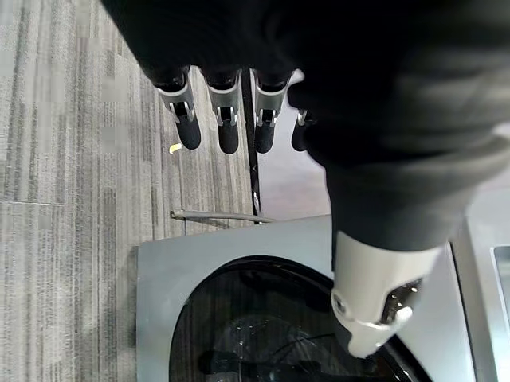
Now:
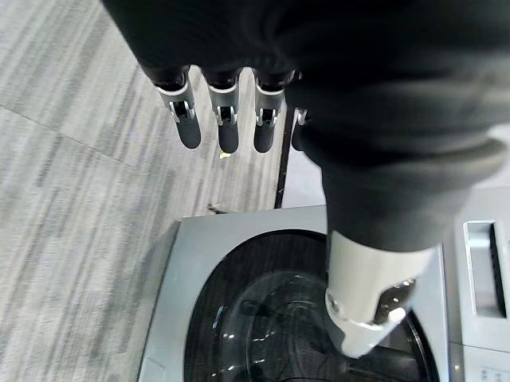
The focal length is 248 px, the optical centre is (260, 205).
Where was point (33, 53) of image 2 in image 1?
out of view
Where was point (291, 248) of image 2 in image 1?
[262, 275]
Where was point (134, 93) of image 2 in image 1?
[22, 107]
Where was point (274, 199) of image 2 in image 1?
[249, 179]
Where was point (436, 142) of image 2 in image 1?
on the gripper
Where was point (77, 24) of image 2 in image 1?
out of view
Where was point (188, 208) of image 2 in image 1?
[145, 226]
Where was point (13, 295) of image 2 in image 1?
out of view
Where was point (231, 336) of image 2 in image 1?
out of view
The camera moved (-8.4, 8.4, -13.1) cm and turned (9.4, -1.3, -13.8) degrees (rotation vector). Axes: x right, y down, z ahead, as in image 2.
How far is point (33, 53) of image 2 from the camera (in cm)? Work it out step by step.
Match in image 1: out of view, so can't triangulate
Depth ≈ 52.6 cm
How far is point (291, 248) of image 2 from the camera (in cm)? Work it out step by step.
Match in image 1: (262, 275)
Lens distortion: small
With the camera's turn undone = (262, 275) rotated by (-9.4, 1.3, 13.8) degrees = (245, 320)
Shift in y = 320 - 248 = 72 px
Pixels from centre = 320 - 205 = 115 px
Depth = (focal length · move down - pixels from centre · move ahead) / shift = (248 · 8.4 - 115 · (-13.1)) / 72 = (2083.2 - (-1506.5)) / 72 = 3589.7 / 72 = 49.9 cm
